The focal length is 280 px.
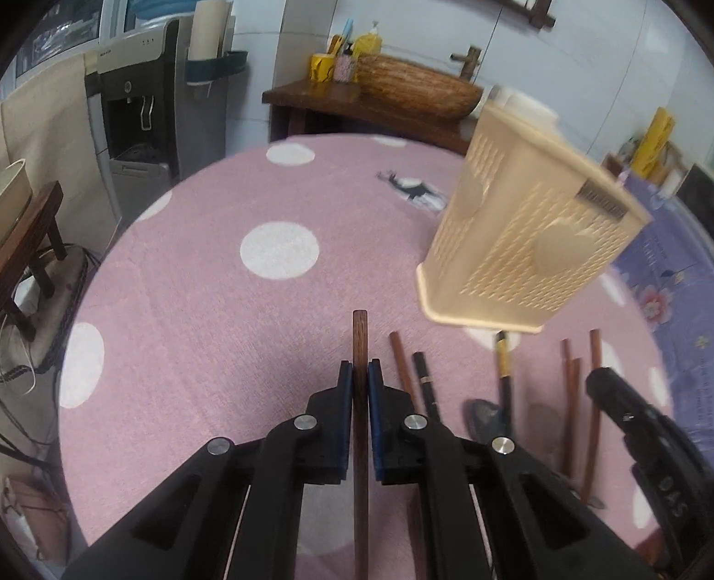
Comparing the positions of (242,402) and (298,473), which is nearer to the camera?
(298,473)

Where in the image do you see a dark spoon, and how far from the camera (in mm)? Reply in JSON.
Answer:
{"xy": [486, 416], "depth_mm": 159}

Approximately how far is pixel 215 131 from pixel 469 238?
888 mm

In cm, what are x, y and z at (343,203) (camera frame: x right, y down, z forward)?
(-1.4, -9.2, 28.9)

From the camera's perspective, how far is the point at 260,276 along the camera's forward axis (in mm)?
207

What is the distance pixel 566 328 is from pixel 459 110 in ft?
2.17

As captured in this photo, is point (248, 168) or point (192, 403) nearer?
point (192, 403)

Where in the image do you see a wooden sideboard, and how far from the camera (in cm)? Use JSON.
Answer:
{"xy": [360, 99], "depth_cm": 63.9}

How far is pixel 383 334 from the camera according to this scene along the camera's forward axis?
196mm

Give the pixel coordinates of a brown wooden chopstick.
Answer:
(360, 338)

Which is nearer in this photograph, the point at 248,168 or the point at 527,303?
the point at 527,303

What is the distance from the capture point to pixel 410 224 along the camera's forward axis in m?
0.29

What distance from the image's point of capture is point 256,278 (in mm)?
204

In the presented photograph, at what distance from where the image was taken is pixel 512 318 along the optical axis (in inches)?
8.30

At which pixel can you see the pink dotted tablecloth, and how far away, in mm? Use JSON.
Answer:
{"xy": [199, 310], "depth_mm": 177}

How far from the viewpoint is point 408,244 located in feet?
0.87

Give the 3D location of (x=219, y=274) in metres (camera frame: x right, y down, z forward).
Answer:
(-0.106, -0.012, 0.199)

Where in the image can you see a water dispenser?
(131, 127)

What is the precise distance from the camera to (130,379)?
0.13 meters

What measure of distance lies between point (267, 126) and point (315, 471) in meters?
0.91

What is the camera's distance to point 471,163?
15.7 cm

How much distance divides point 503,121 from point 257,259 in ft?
0.65

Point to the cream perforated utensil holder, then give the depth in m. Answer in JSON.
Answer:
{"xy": [521, 246], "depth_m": 0.149}
